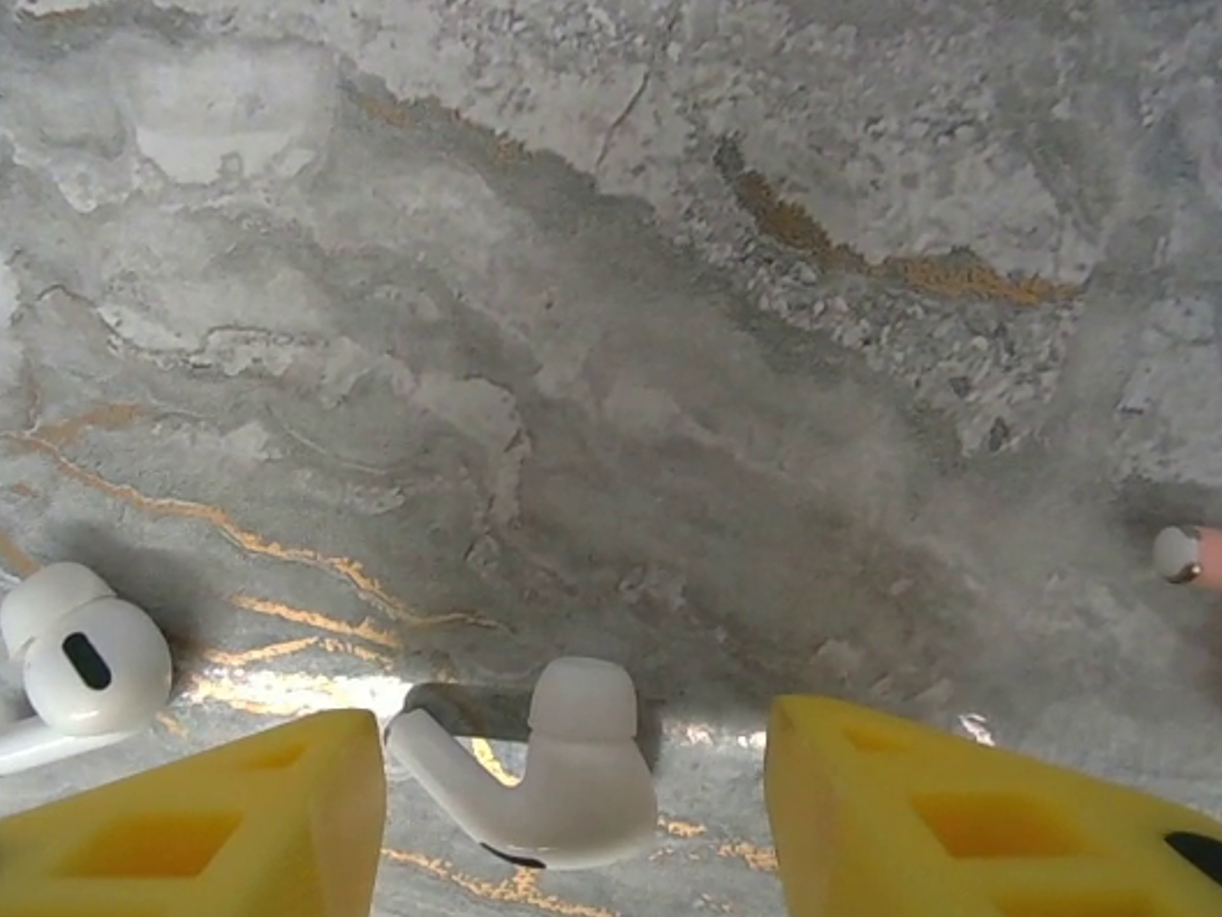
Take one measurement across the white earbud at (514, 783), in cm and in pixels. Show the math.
Actual span ≈ 2.4 cm
Edges: (443, 808), (636, 743)
Span in pixels = √((636 − 443)² + (808 − 743)²) = 204 px
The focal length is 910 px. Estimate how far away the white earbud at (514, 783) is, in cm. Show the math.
Depth = focal length × actual span / span in pixels = 910 × 2.4 / 204 = 10.7 cm
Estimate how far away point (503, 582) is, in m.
0.11
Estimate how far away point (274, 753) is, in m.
0.08
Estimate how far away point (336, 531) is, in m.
0.11
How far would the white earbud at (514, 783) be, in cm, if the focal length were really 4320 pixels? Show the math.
Depth = focal length × actual span / span in pixels = 4320 × 2.4 / 204 = 50.8 cm
